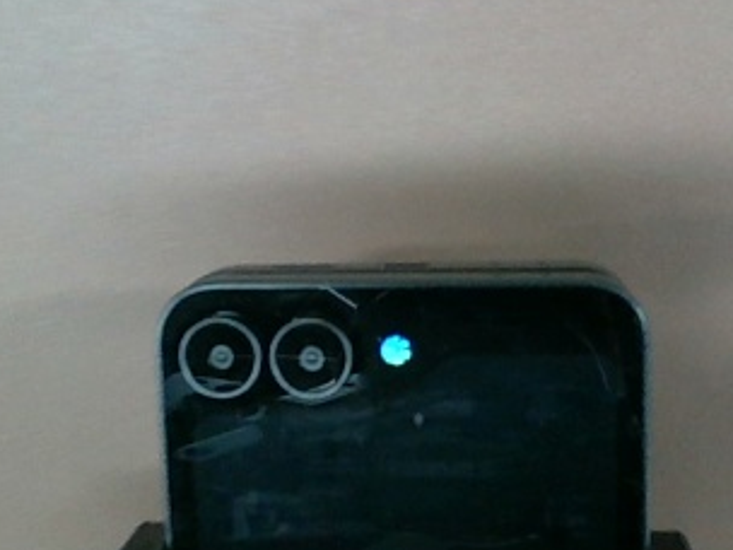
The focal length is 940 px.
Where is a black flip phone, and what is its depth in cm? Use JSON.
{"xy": [406, 442], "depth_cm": 13.4}
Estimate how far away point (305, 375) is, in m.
0.133
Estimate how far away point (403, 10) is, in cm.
19.9
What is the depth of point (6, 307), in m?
0.200
